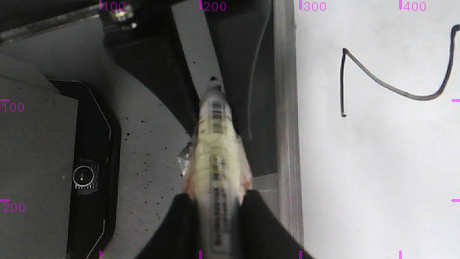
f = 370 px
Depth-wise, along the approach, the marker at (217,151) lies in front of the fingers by 1.8 cm.
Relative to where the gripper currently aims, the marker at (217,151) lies 0.1 cm left and 1.6 cm up.
